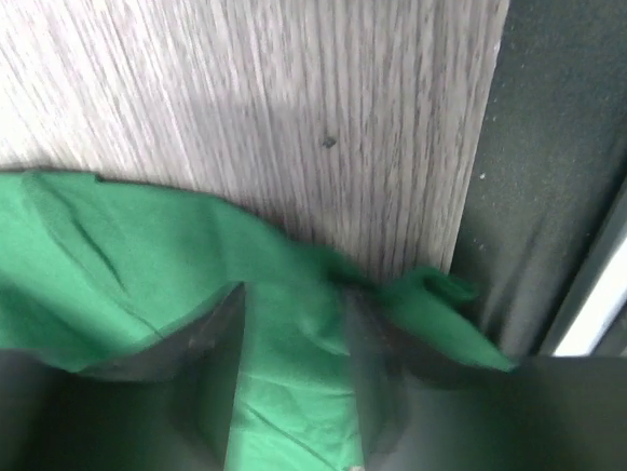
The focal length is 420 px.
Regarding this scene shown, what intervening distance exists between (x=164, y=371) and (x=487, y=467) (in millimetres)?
51

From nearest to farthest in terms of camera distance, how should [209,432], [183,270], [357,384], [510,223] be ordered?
[209,432]
[357,384]
[510,223]
[183,270]

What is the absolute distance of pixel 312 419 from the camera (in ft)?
0.71

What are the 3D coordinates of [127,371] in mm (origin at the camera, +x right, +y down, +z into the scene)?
(-31, 23, 69)

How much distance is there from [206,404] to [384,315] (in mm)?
51

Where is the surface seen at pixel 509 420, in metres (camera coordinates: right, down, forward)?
(0.018, 0.017, 0.038)

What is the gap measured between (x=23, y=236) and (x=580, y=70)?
0.21 metres

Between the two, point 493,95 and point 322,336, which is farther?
point 322,336

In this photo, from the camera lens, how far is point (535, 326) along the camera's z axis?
161 mm

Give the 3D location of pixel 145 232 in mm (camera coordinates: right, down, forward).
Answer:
(-63, -1, 156)

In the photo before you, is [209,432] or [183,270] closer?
[209,432]

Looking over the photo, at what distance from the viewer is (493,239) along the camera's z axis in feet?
0.45

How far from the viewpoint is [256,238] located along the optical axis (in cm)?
14.1

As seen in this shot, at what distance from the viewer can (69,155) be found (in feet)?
0.47

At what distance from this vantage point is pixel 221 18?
0.331 ft

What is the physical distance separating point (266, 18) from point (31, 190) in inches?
4.26

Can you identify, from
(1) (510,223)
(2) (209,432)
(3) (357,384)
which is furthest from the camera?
(1) (510,223)

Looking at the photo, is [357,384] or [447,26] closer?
[447,26]

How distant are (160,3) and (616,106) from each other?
0.12 m

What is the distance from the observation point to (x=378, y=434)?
82mm

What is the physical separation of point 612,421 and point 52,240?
0.604ft

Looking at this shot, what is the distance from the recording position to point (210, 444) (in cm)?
8.7

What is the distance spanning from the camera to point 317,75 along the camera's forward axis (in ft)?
0.34
